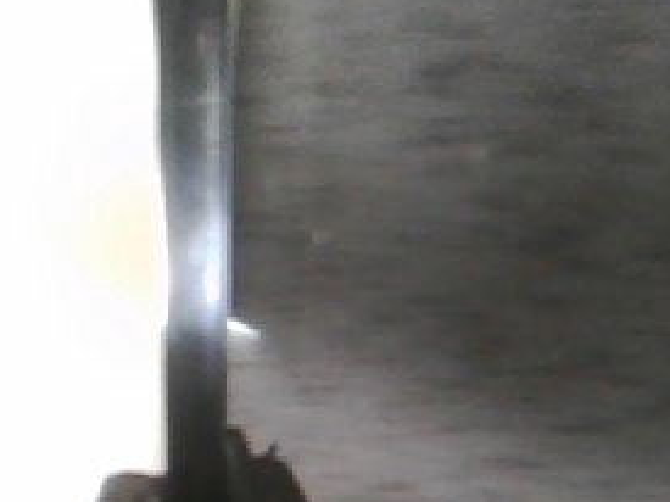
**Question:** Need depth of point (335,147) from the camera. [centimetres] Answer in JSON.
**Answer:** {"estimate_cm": 18.9}

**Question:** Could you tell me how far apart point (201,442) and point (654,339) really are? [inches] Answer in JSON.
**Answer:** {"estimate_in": 3.9}

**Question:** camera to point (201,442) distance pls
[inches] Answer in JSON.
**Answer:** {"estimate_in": 4.5}

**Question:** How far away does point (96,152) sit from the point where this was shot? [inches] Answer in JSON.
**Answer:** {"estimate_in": 7.4}

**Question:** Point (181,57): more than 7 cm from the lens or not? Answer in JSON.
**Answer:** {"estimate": true}

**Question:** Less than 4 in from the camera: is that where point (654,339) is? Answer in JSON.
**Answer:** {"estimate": false}

